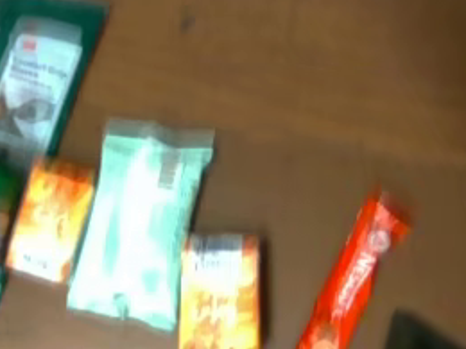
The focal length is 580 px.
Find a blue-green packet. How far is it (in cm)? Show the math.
Position in the image: (156, 158)
Opposite edges: (120, 317), (161, 128)
Span in the image = sqrt((161 - 120)^2 + (317 - 128)^2) = 193 px
Real span ≈ 14.5 cm
Distance from the camera = focal length * real span / span in the image = 580 * 14.5 / 193 = 43.6 cm
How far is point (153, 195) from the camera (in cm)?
41.8
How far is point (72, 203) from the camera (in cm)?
42.7
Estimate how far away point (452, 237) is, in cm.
38.3
